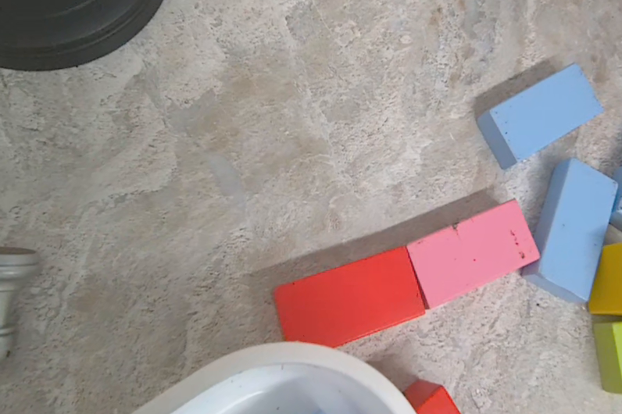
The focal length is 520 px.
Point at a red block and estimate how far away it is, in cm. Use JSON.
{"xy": [342, 305], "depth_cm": 21.3}
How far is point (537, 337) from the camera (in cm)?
24.4
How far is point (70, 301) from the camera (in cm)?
20.3
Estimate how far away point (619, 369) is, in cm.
23.5
